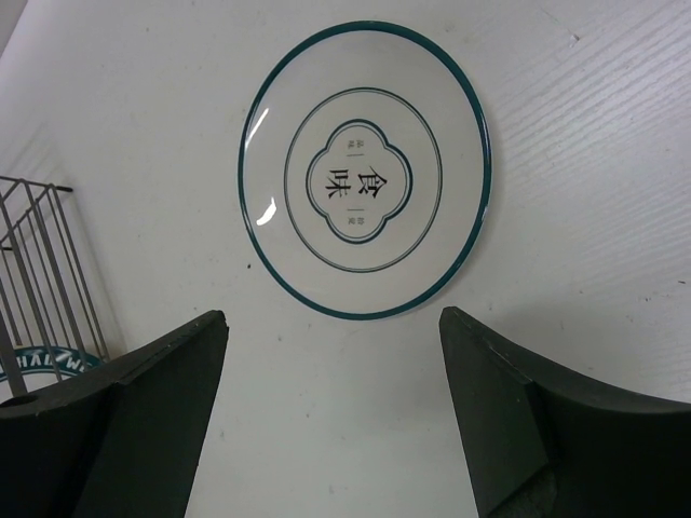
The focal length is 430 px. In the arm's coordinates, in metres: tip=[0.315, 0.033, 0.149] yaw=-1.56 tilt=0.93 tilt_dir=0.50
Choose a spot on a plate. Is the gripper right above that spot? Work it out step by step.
Plate: at (365, 164)
Spot straight below the gripper: (452, 277)
Offset right in the image ≈ -0.057 m
Offset up in the image ≈ 0.071 m
Image right, in the arm's axes = (cos(yaw), sin(yaw)) = (cos(-1.56), sin(-1.56)) = (0.011, -1.000)
Image up, in the arm's axes = (-sin(yaw), cos(yaw)) = (1.000, 0.011)
Move = offset right · image right + offset up · image up = -0.057 · (0.011, -1.000) + 0.071 · (1.000, 0.011) = (0.070, 0.058) m
New position = tip + move = (0.315, 0.033) + (0.070, 0.058) = (0.385, 0.091) m
Length of the move = √(0.070² + 0.058²) = 0.091 m
Lined up (within 0.02 m)? 0.091 ≥ 0.02, so no
